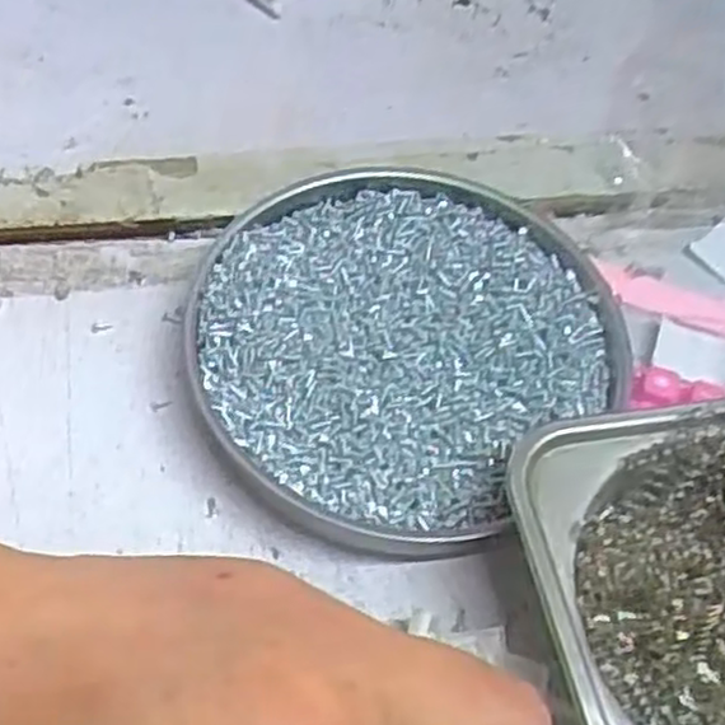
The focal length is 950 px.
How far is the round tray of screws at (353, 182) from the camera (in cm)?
30.6
